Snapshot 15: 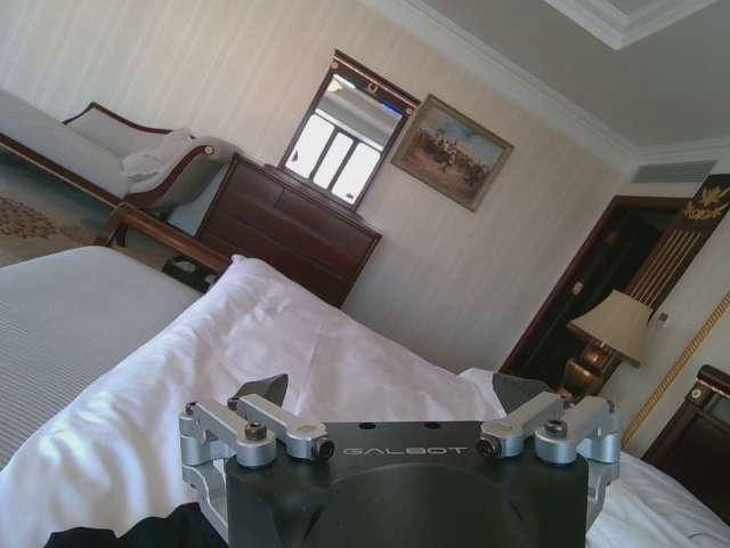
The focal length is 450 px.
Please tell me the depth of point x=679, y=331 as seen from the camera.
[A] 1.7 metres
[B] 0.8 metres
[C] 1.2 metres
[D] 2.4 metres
D
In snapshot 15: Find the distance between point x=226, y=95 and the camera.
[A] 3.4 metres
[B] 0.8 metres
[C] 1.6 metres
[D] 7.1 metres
A
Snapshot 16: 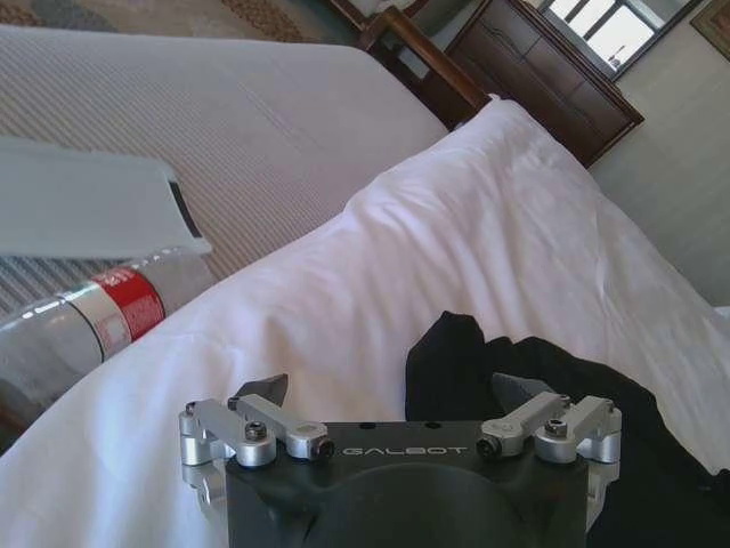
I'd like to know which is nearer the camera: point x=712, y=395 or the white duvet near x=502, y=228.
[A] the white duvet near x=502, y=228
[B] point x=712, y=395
A
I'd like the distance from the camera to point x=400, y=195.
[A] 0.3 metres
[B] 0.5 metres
B
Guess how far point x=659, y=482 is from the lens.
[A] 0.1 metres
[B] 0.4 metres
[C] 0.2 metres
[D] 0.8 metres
B
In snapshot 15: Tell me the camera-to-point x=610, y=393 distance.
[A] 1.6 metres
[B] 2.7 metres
B
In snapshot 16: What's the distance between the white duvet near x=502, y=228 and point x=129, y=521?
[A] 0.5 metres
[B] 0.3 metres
A
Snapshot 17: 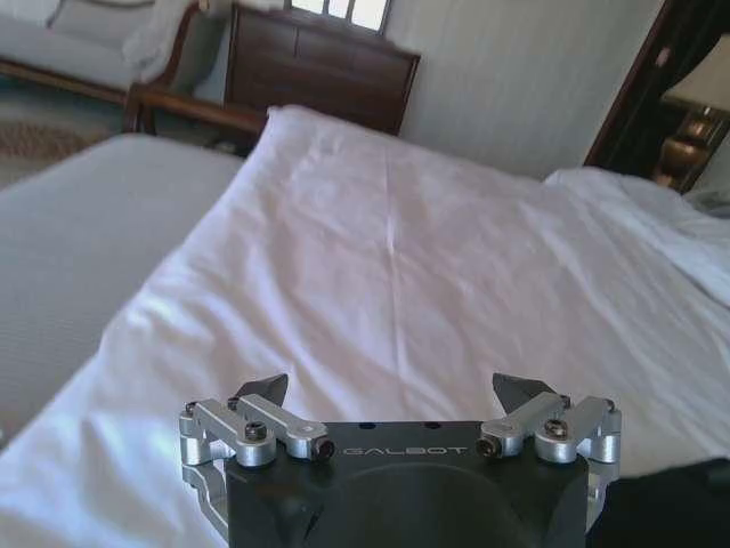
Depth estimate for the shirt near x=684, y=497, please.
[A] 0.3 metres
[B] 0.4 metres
B
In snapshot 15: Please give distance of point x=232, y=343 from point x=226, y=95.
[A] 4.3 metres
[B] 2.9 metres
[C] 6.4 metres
B
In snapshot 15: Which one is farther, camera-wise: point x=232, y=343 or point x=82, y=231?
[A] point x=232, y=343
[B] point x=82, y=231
B
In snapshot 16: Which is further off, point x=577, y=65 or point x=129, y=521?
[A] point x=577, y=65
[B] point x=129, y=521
A
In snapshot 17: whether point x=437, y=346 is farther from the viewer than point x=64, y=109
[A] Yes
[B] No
B
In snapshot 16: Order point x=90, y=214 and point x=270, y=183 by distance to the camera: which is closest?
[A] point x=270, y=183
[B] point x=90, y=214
B
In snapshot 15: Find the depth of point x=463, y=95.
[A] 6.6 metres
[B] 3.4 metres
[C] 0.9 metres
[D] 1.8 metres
B
